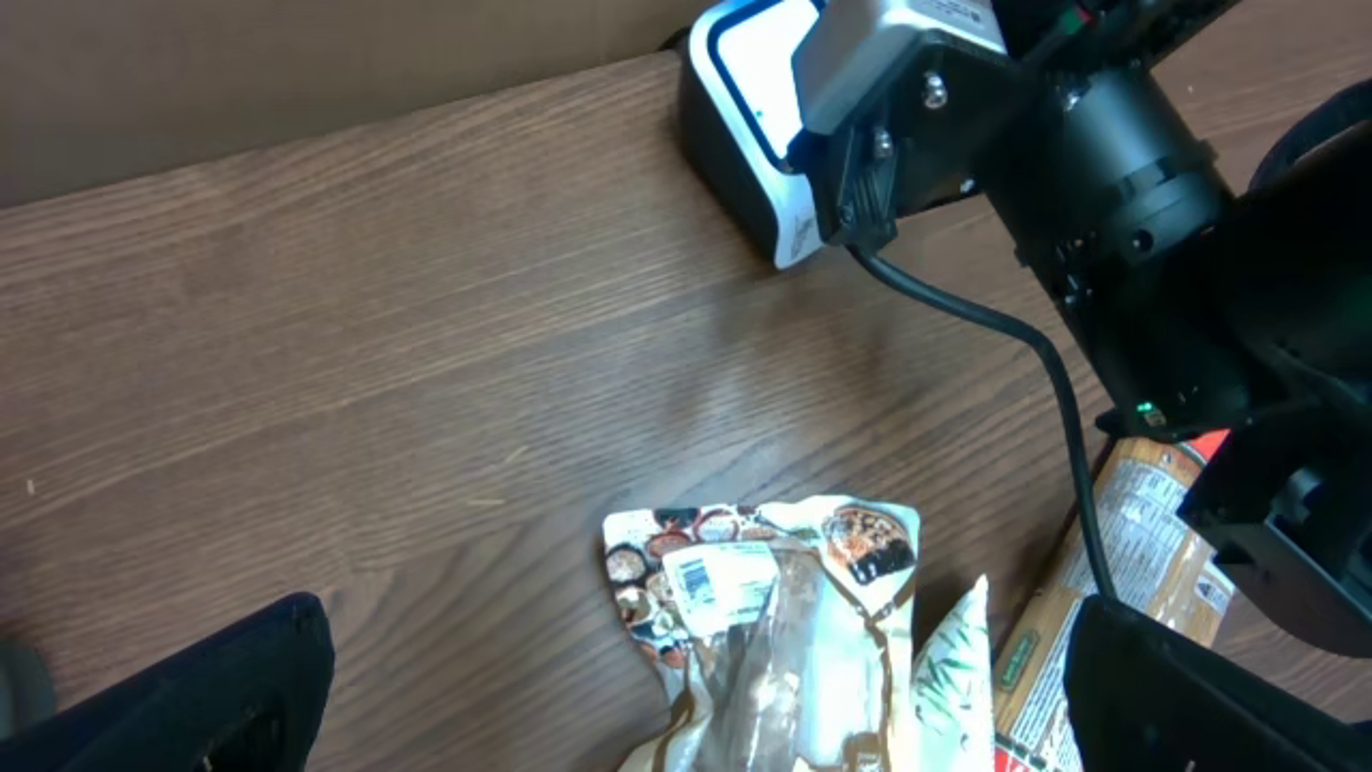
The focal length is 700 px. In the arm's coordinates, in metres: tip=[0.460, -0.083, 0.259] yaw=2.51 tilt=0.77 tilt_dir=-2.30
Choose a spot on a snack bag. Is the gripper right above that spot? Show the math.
Snack bag: pixel (764, 590)
Spot straight below the gripper: (633, 618)
Offset right in the picture ≈ 0.059 m
Offset up in the picture ≈ 0.013 m
Picture right, in the arm's axes = (cos(yaw), sin(yaw)) = (cos(2.51), sin(2.51)) = (-0.807, 0.590)
Picture up, in the arm's axes = (-sin(yaw), cos(yaw)) = (-0.590, -0.807)
Move = offset right × picture right + offset up × picture up = 0.059 × (-0.807, 0.590) + 0.013 × (-0.590, -0.807) = (-0.055, 0.024) m
New position = tip + move = (0.460, -0.083) + (-0.055, 0.024) = (0.405, -0.059) m
Distance to move = √((-0.055)² + 0.024²) = 0.060 m
Lined up (within 0.02 m)? 0.060 ≥ 0.02, so no
